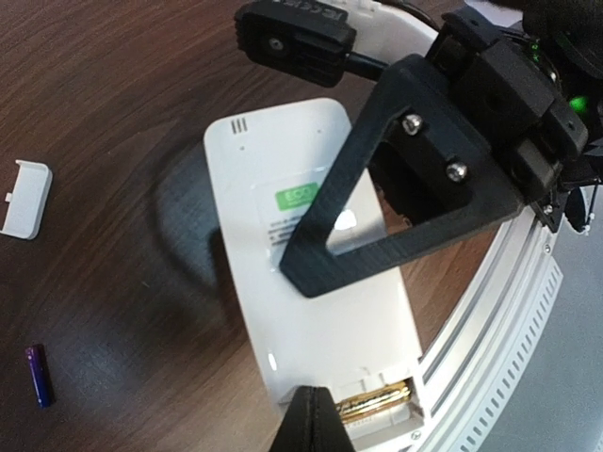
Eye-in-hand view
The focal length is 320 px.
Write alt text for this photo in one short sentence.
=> A white remote control with its battery compartment open is seen beneath a black robot gripper, above a dark wooden table.
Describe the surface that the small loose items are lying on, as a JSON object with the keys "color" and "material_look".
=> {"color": "dark brown", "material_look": "wood grain"}
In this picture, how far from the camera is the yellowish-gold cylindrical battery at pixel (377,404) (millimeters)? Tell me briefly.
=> Around 97 millimetres.
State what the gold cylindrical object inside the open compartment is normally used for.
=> Powering a small electronic device
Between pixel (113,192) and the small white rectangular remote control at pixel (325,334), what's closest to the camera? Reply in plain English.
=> Looks like the small white rectangular remote control at pixel (325,334).
